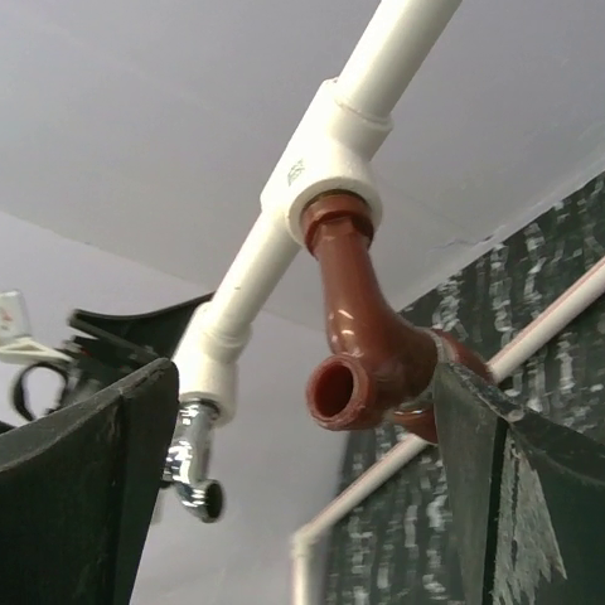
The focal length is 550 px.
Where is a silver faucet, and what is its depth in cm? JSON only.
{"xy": [199, 492], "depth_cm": 25.5}
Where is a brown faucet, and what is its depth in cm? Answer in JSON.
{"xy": [369, 381], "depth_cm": 15.9}
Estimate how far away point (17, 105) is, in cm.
68.6
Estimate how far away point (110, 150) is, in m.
0.73
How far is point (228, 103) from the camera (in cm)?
65.0
